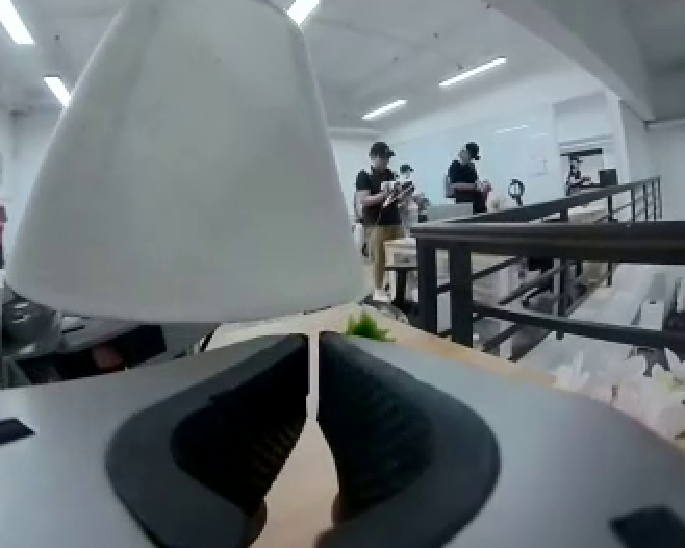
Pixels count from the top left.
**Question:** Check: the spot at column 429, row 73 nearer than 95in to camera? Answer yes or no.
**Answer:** No

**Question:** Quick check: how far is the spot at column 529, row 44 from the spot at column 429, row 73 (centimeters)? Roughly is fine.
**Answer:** 197

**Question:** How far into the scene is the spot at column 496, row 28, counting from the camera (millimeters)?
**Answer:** 3706

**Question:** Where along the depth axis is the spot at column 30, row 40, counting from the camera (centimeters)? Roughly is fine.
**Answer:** 163

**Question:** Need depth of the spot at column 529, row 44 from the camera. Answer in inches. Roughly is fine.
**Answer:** 155

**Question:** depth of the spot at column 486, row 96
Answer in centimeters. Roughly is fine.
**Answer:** 486

